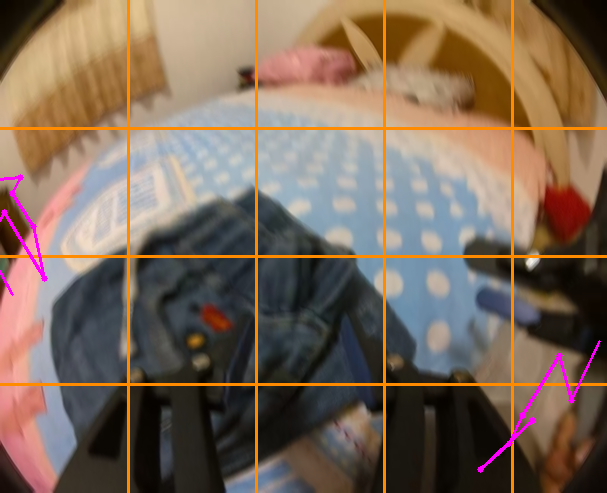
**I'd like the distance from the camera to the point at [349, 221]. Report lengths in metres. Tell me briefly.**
The camera is 0.289 metres from the point at [349, 221].

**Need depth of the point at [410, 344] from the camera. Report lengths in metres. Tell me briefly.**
The point at [410, 344] sits about 0.169 metres away.

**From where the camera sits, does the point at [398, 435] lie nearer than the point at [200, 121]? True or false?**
true

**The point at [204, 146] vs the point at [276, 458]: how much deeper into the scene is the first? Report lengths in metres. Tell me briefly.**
0.388 metres, approximately.

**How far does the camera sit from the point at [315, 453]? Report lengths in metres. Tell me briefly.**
The depth is 0.141 metres.

